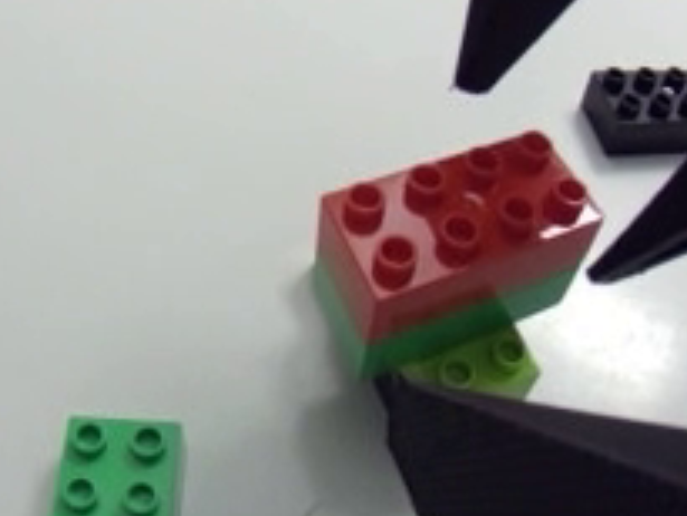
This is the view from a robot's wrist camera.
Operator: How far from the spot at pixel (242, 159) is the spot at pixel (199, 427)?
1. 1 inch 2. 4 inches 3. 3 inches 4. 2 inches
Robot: 2
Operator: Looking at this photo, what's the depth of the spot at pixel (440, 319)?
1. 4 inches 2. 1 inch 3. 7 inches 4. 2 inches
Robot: 3
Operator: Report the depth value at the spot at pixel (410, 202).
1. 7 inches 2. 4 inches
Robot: 1
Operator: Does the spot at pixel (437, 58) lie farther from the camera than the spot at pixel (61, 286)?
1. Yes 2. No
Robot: 1
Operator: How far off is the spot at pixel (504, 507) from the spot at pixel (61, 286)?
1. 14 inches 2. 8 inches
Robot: 2
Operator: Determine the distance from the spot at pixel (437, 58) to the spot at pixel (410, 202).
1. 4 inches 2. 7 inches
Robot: 2
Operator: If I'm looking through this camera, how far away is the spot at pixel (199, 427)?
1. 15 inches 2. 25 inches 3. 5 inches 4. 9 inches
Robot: 4
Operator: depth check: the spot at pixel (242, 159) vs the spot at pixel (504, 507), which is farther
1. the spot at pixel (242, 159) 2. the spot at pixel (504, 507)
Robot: 1
